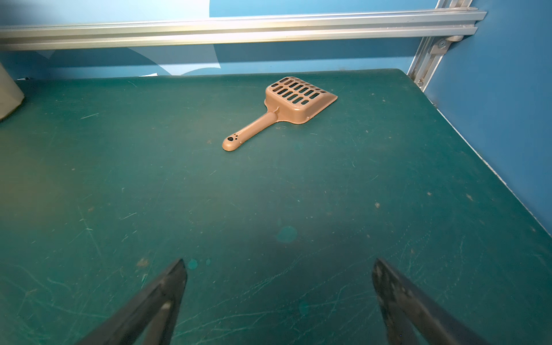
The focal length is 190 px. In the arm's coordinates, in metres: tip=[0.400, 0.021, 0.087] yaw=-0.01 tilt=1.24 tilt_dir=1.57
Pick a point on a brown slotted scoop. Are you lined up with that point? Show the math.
Brown slotted scoop: at (287, 107)
Going straight down, the gripper lands at: (277, 310)
Gap right in the image: about 0.016 m
Gap up in the image: about 0.232 m
Image right, in the arm's axes = (cos(yaw), sin(yaw)) = (cos(-0.01), sin(-0.01)) = (1.000, -0.010)
Image up, in the arm's axes = (-sin(yaw), cos(yaw)) = (0.010, 1.000)
Move = gap right * image right + gap up * image up = 0.016 * (1.000, -0.010) + 0.232 * (0.010, 1.000) = (0.018, 0.232) m
Goal = tip + move = (0.400, 0.021) + (0.018, 0.232) = (0.418, 0.253) m
Length of the move = sqrt(0.018^2 + 0.232^2) = 0.233 m
Lined up (within 0.02 m)? 0.233 >= 0.02, so no
